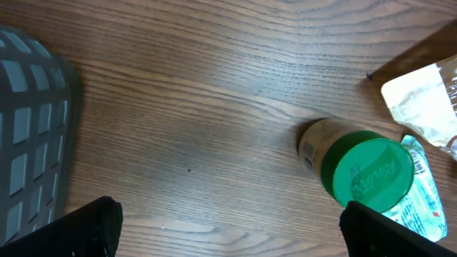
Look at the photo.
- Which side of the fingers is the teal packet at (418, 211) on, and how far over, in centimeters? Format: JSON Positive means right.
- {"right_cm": 20.6}
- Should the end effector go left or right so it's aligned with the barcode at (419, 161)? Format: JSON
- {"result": "right"}
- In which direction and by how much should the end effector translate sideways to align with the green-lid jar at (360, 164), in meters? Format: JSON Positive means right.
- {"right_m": 0.102}
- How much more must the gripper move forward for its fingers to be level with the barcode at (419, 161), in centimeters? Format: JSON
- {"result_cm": 13.3}
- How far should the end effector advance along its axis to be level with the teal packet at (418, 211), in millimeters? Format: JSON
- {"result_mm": 114}
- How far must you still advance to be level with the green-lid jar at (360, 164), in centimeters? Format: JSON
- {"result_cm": 7.7}
